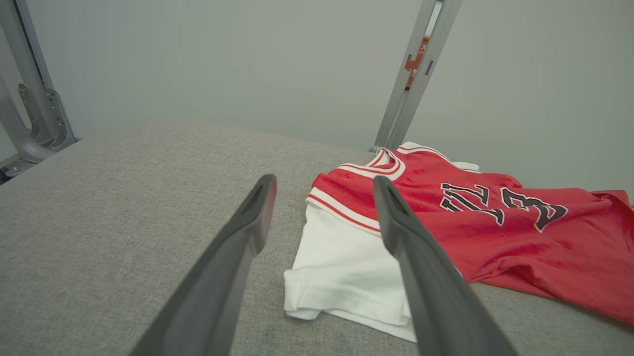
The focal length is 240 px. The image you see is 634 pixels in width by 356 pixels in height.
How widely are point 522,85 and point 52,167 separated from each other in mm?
941

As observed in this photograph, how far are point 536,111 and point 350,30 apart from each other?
0.56 m

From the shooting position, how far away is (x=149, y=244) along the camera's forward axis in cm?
19.8

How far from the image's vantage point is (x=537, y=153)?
28.13 inches

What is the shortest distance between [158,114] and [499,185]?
863 millimetres

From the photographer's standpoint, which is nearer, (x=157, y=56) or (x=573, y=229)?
(x=573, y=229)

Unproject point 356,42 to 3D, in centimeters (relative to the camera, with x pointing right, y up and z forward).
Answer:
(10.0, 31.7, 59.6)

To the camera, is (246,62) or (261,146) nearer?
(261,146)

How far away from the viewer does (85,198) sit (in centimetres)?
22.8

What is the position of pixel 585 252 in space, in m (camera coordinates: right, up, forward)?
(0.294, -0.090, 0.247)

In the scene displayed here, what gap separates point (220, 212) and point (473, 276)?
0.791ft

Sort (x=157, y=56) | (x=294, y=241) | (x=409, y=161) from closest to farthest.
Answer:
1. (x=294, y=241)
2. (x=409, y=161)
3. (x=157, y=56)

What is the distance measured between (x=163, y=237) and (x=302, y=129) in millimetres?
562

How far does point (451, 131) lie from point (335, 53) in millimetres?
400

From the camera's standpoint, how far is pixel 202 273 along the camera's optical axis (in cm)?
6.2

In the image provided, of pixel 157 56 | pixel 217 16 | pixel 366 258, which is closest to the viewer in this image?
pixel 366 258

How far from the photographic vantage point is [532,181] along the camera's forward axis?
0.77 meters

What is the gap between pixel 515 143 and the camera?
0.70 m

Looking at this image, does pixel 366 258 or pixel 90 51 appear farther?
pixel 90 51

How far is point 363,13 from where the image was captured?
22.11 inches

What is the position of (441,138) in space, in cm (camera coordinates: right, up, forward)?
(36.8, 9.5, 70.8)

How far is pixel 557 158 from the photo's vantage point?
0.72m

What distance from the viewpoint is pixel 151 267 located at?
7.16 inches
